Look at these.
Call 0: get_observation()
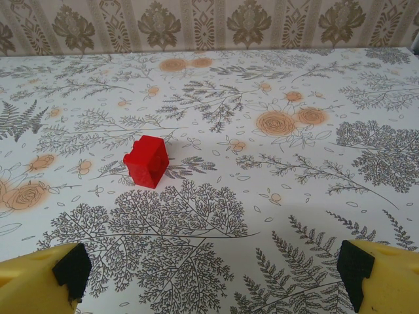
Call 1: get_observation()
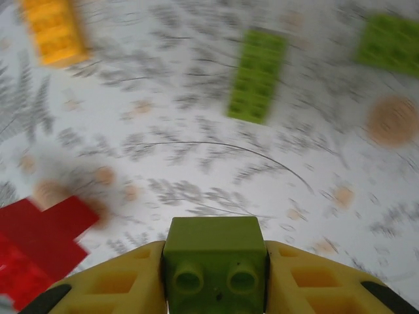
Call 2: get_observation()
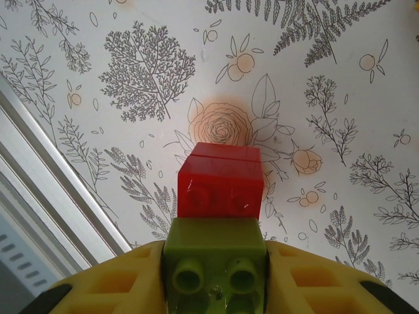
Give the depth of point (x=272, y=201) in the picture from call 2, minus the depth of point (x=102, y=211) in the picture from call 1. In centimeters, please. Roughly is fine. -5cm
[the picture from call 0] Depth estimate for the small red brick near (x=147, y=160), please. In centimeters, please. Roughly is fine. 20cm
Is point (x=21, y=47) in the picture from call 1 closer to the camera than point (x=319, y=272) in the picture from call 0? no
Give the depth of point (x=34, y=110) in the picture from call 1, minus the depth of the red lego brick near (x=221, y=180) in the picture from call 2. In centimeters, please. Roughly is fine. 13cm
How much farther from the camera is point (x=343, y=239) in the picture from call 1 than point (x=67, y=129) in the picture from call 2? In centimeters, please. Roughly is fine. 3cm
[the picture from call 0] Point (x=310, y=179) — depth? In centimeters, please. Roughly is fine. 22cm
